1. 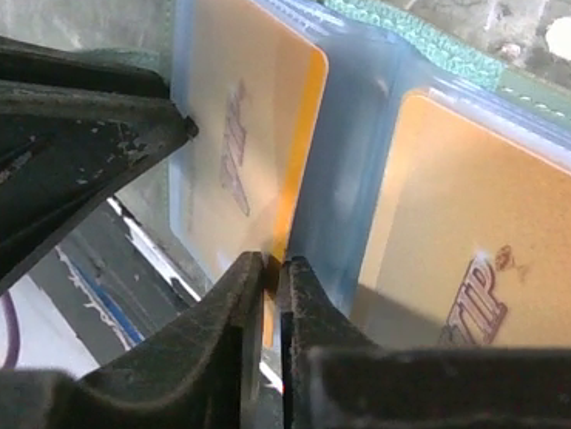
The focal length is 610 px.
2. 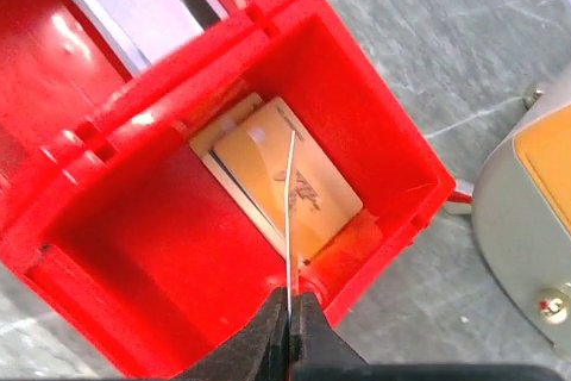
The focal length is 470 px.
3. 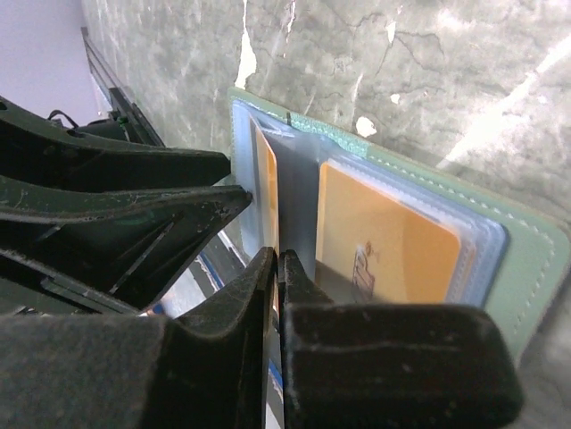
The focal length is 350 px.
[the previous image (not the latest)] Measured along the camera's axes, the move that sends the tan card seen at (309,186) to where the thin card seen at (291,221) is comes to 1 centimeter left, 2 centimeters down and 1 centimeter back.
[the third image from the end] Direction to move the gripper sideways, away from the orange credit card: left.
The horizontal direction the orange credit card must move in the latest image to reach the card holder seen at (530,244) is right.
